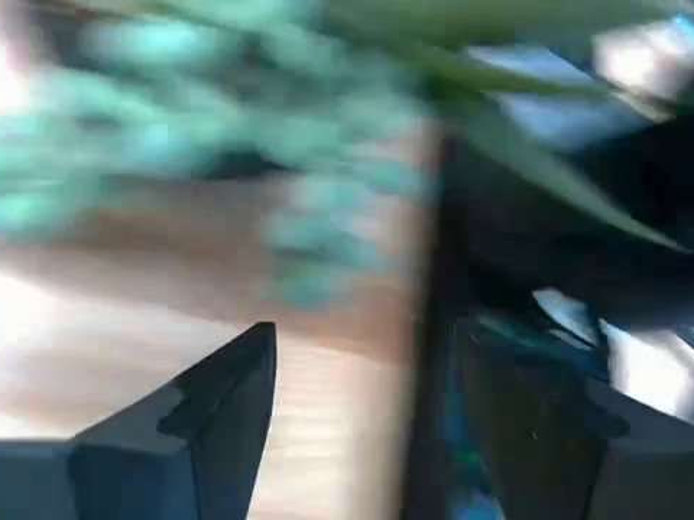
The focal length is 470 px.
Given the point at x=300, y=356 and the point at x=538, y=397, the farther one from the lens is the point at x=300, y=356.
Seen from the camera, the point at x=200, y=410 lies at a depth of 6.2 cm.
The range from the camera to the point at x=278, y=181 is 14.6 cm.
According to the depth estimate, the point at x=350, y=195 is 15.8 cm from the camera.
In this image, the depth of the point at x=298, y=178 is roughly 15.0 cm.
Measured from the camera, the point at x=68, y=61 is 12.3 cm away.
